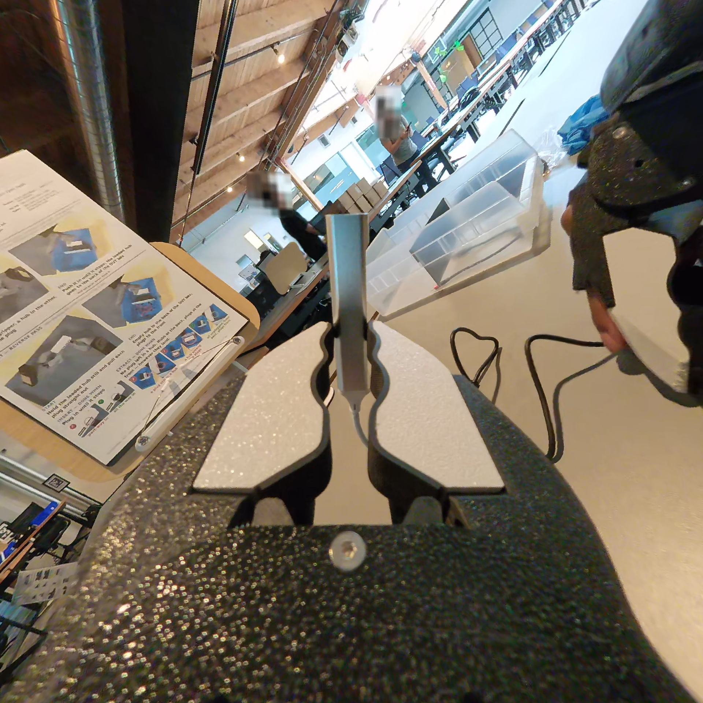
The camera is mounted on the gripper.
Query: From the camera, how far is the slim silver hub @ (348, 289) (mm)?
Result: roughly 129 mm
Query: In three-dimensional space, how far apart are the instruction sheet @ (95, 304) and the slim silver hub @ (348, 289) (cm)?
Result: roughly 49.9 cm
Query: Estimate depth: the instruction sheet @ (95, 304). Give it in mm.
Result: roughly 444 mm
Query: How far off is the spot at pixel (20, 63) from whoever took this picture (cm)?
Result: roughly 239.3 cm
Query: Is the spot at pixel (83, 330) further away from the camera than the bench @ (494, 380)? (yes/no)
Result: yes
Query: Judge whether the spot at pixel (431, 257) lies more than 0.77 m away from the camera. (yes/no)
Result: no
